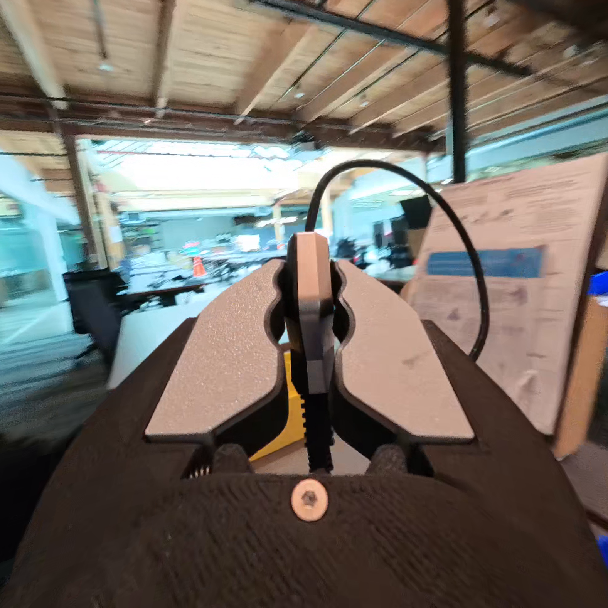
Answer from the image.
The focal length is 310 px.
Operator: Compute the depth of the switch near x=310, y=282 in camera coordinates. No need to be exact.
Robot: ~108 mm
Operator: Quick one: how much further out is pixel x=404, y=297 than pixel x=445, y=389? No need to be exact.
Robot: ~593 mm
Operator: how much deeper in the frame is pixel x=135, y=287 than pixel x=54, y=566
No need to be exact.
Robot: ~3205 mm
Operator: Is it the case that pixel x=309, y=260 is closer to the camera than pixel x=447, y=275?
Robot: Yes
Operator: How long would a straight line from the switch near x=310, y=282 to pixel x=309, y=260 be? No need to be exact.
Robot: ~8 mm
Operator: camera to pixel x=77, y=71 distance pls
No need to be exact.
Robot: ~3738 mm
